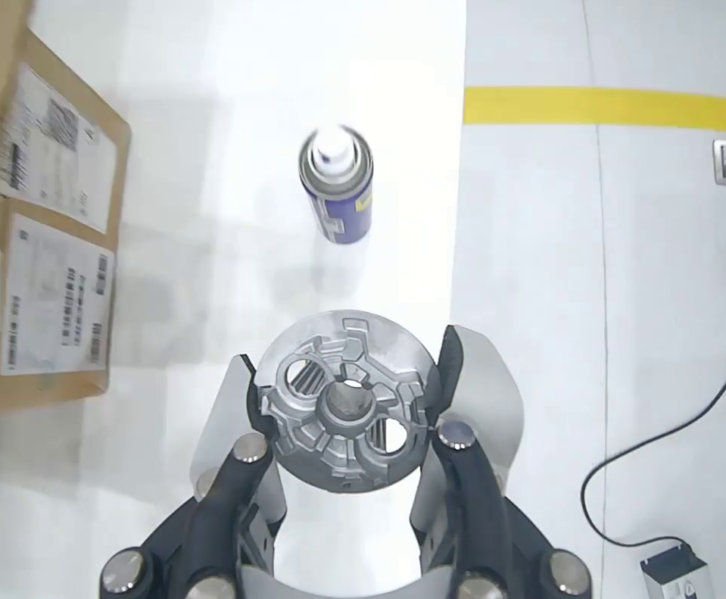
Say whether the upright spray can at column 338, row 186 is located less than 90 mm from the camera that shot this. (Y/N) N.
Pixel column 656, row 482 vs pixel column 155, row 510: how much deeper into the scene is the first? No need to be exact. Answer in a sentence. With pixel column 155, row 510 set to zero depth, pixel column 656, row 482 sits at 518 mm.
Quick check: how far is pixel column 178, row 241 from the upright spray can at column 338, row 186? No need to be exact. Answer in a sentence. Between pixel column 178, row 241 and the upright spray can at column 338, row 186, the distance is 178 mm.
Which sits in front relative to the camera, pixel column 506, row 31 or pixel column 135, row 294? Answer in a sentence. Of pixel column 506, row 31 and pixel column 135, row 294, the lower depth value goes to pixel column 135, row 294.
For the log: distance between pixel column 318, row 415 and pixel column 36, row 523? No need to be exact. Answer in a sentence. The Euclidean distance from pixel column 318, row 415 to pixel column 36, row 523 measures 368 mm.
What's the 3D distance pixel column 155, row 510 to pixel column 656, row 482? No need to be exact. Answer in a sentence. The direct distance between pixel column 155, row 510 and pixel column 656, row 482 works out to 1061 mm.
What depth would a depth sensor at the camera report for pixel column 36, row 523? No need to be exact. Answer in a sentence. Pixel column 36, row 523 sits 291 mm from the camera.
